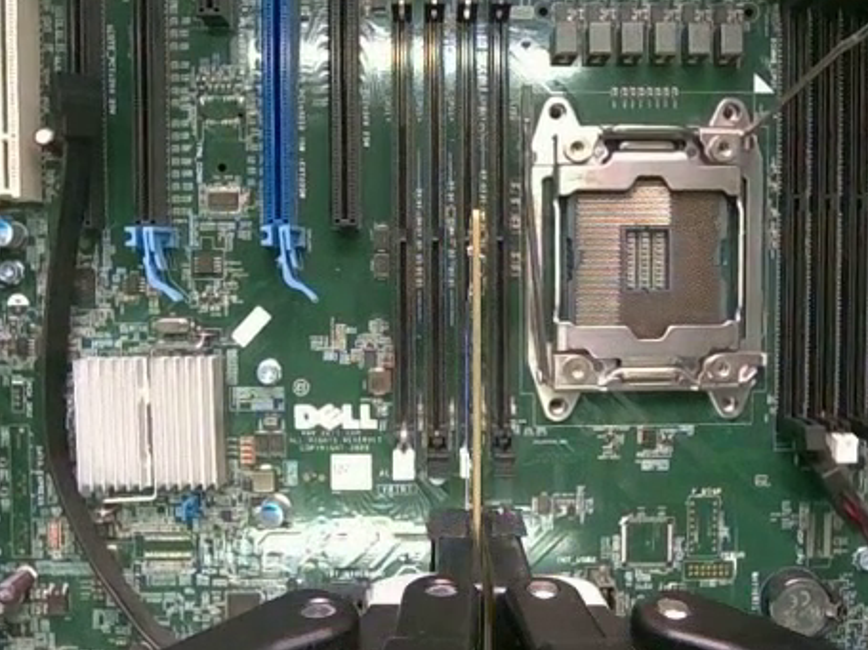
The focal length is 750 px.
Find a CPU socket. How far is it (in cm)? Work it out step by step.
Position in the image: (649, 256)
Opposite edges: (643, 127), (646, 390)
Size in pixels = sqrt((646 - 643)^2 + (390 - 127)^2) = 263 px
Real size ≈ 8.4 cm
Depth = focal length * real size / size in pixels = 750 * 8.4 / 263 = 24.0 cm
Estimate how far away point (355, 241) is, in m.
0.242
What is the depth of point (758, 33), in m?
0.242
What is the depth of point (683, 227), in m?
0.241
